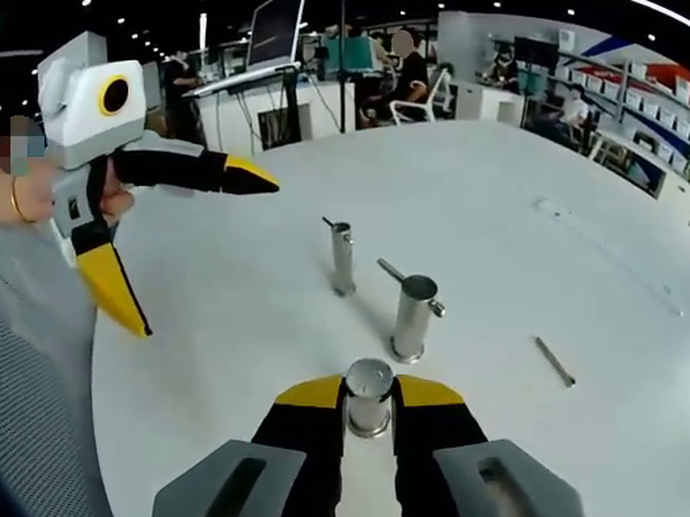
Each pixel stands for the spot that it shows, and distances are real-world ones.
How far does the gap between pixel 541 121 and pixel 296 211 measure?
437.8cm

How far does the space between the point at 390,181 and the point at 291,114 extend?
59.2 centimetres

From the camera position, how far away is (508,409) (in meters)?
0.141

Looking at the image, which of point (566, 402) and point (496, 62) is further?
point (496, 62)

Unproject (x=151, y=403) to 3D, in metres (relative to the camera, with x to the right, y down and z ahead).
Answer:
(-0.144, 0.108, 0.147)

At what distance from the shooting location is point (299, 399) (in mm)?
88

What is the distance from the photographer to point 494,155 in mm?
515

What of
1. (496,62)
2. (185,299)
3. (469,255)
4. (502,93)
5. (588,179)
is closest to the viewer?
(185,299)

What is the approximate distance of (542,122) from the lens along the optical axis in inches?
115.44

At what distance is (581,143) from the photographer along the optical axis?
2.631 meters

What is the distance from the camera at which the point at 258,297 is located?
23.0 cm

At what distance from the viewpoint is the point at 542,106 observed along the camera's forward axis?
9.757 feet

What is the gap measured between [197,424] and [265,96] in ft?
6.523

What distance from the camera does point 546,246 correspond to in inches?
10.58

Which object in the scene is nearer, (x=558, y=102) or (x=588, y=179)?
(x=588, y=179)

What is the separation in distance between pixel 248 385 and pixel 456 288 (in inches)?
7.30

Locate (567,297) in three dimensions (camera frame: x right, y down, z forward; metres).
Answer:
(0.218, 0.040, 0.207)

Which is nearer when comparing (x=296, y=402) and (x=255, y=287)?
(x=296, y=402)

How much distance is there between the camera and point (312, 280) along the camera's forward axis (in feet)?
0.800

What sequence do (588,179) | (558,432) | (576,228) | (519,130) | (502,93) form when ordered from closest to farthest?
(558,432) < (576,228) < (588,179) < (519,130) < (502,93)

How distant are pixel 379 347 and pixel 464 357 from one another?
0.062 metres

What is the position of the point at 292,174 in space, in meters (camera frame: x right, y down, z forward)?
(-0.085, -0.135, 0.430)

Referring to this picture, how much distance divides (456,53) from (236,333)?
591.4 centimetres
